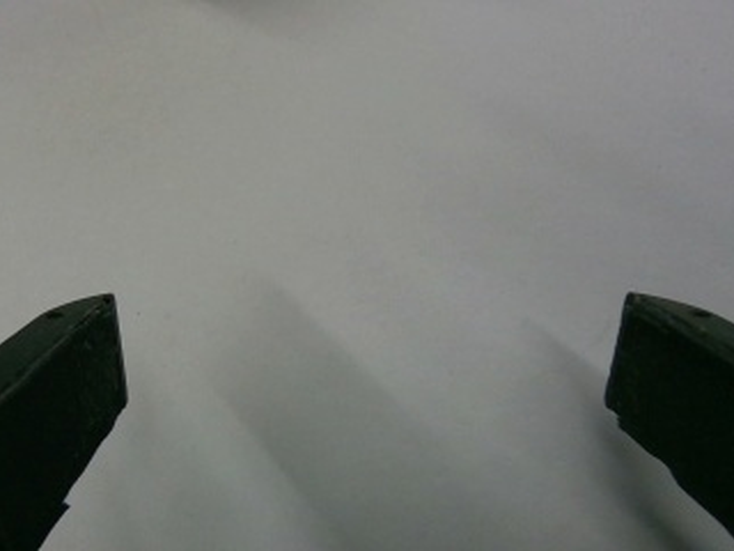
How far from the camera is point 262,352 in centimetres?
12.2

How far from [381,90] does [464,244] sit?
0.062 metres

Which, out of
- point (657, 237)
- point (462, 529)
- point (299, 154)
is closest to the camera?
point (462, 529)

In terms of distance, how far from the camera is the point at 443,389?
0.376 ft

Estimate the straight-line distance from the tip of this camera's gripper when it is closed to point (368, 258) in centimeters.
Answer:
2.2

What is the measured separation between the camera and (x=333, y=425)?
0.370 feet

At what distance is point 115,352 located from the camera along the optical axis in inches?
3.27

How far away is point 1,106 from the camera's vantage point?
179 millimetres

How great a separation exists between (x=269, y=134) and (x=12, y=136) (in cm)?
10.0

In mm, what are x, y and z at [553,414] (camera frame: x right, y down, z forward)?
(39, 30, 110)

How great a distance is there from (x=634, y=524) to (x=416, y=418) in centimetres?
4.5

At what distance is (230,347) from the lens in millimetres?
124

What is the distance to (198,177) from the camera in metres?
0.151

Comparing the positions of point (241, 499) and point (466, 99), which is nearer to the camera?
point (241, 499)

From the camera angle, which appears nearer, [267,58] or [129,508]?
[129,508]

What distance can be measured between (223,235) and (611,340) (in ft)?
0.333

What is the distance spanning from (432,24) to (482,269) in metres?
0.096

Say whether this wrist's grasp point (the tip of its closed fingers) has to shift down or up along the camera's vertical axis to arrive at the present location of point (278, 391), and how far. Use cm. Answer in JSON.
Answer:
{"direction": "down", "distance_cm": 2.1}

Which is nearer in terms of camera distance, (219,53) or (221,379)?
(221,379)

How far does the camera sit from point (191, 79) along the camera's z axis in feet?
0.568

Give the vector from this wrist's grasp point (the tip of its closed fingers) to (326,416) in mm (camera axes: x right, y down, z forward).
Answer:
(-7, 26, 1)

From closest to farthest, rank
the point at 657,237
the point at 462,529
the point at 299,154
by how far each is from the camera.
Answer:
the point at 462,529 < the point at 657,237 < the point at 299,154

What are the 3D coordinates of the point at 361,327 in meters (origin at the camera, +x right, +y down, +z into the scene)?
(-0.002, 0.013, 0.123)

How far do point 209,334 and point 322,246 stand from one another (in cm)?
3.8

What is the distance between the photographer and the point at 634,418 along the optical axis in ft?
0.282

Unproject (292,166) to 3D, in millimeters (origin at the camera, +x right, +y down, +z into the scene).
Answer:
(-23, -33, 149)

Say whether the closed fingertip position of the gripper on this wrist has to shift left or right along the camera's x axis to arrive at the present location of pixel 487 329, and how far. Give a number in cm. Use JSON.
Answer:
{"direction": "right", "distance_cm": 3.0}
